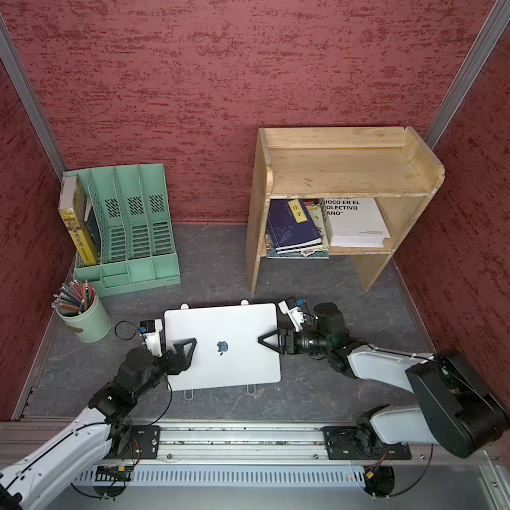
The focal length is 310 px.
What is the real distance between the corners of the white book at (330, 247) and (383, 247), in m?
0.151
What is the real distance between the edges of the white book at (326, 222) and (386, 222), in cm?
17.4
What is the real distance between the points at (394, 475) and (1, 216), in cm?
115.1
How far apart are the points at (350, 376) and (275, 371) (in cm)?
21.9
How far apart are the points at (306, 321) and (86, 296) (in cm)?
60.6
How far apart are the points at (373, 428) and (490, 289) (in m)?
0.463
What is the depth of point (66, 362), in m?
0.883
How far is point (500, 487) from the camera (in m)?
0.707
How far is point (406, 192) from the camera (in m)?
0.714
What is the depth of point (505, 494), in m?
0.698
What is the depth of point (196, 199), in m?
1.182
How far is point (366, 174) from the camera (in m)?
0.752
